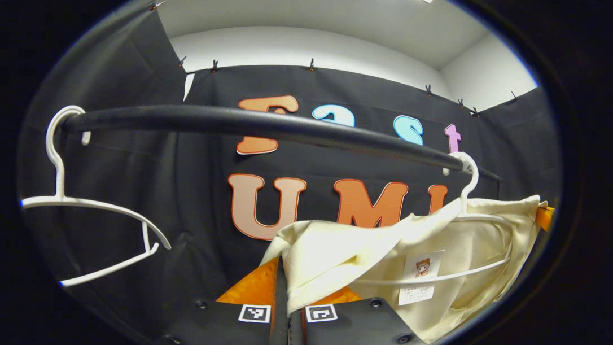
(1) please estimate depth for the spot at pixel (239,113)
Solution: 3.7 inches
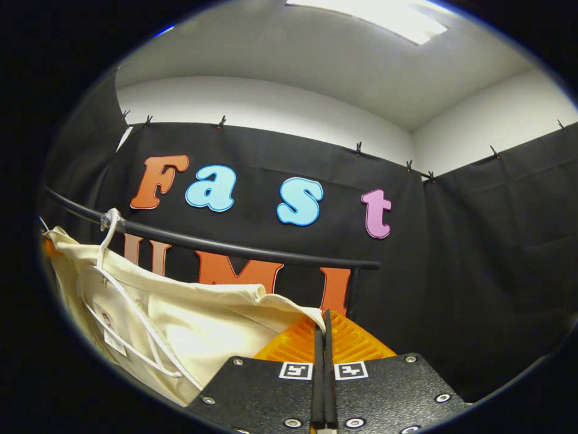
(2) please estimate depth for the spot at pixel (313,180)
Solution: 36.6 inches
